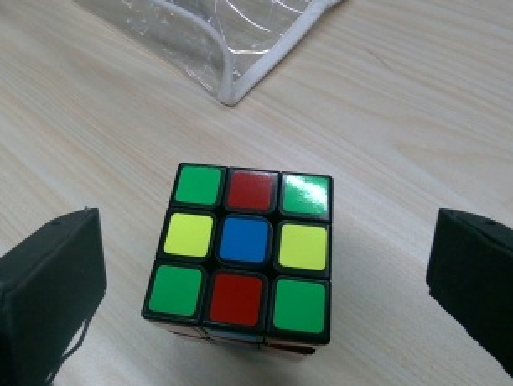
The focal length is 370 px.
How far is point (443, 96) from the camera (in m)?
0.211
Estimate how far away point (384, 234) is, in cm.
17.5
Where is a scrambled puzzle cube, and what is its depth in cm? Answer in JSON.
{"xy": [238, 294], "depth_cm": 11.0}
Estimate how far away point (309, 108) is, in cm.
21.4
